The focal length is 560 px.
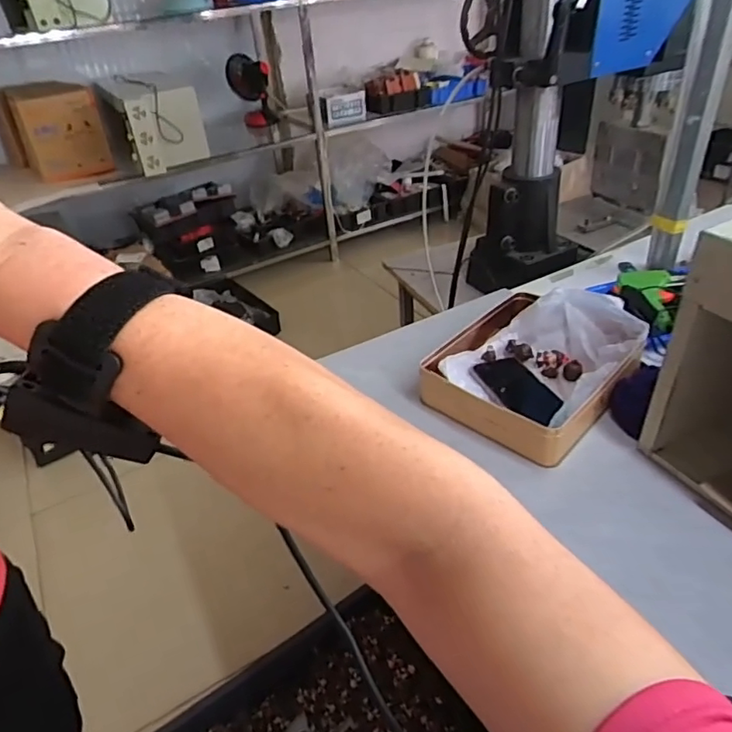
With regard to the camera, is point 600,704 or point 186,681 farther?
point 186,681

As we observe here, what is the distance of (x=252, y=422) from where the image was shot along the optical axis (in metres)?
0.227

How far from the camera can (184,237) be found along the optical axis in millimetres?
2482

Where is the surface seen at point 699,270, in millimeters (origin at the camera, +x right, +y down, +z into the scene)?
(342, -98, 576)

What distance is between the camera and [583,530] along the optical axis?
64.1 centimetres

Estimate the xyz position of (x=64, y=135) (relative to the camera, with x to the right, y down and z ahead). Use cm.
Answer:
(-111.6, -85.4, 207.4)

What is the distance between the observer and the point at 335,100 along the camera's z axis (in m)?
2.643

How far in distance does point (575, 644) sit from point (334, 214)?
2.795 metres

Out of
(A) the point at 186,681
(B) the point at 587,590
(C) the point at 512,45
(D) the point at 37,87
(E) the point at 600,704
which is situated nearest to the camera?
(E) the point at 600,704

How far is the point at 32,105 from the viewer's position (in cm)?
200.4

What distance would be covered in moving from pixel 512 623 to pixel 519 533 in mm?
34

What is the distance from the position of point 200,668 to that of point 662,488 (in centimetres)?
110.6

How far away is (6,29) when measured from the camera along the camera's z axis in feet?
6.148

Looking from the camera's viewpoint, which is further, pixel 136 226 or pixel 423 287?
pixel 136 226

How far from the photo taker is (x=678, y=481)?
2.180 feet

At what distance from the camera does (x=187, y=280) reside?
254.4cm

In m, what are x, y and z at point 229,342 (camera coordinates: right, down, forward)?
(-0.058, -0.010, 0.237)

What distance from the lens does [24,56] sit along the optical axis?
2.313 metres

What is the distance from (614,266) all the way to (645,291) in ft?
0.637

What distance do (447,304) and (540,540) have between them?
1010 millimetres

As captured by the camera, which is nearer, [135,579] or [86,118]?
[135,579]

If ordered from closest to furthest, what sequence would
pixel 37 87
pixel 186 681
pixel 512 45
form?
1. pixel 512 45
2. pixel 186 681
3. pixel 37 87

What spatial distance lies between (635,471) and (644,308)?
0.400 metres
